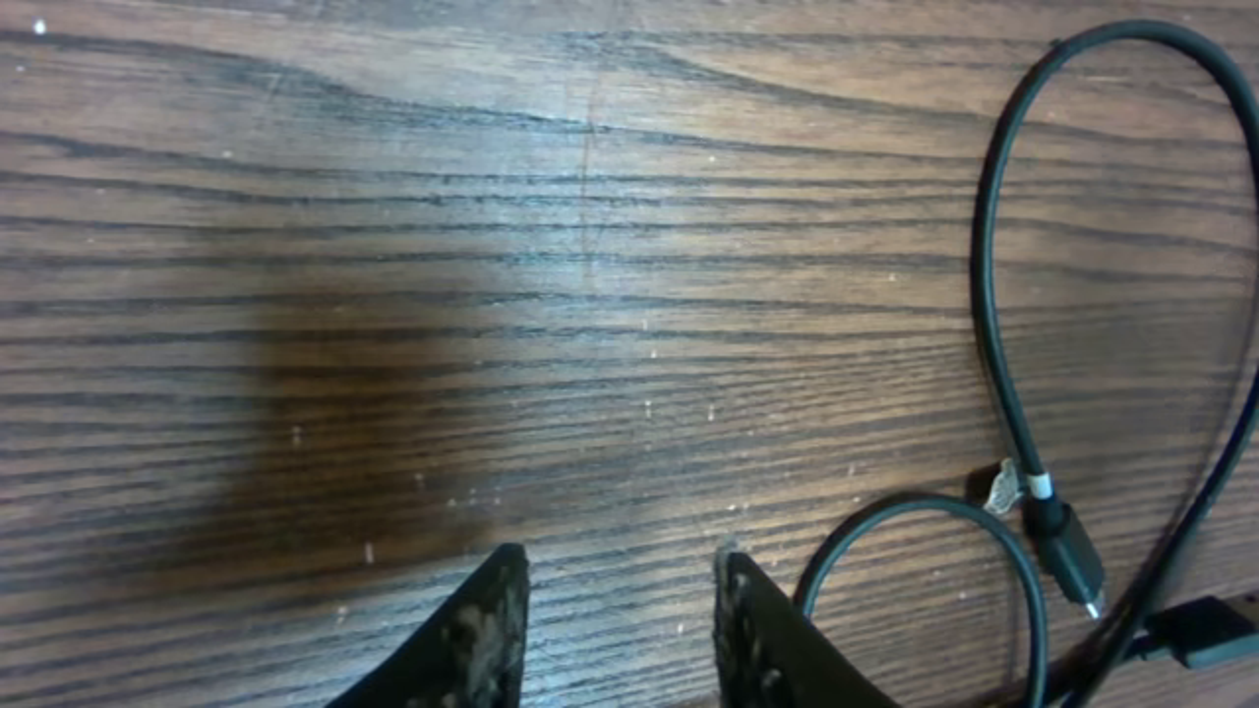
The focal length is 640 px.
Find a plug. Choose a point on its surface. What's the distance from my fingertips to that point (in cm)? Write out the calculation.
Where the fingertips would meet: at (624, 581), depth: about 9.5 cm
Plug: at (1055, 530), depth: about 14.5 cm
Forward = object depth - fingertip depth = 14.5 - 9.5 = 5.0 cm
Right of the fingertips: about 9.8 cm
Down from the fingertips: about 0.6 cm
Distance = sqrt(forward^2 + right^2 + down^2) = sqrt(5.0^2 + 9.8^2 + 0.6^2) = 11.0 cm
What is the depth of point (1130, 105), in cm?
15.0
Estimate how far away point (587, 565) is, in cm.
11.7
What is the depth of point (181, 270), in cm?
9.4
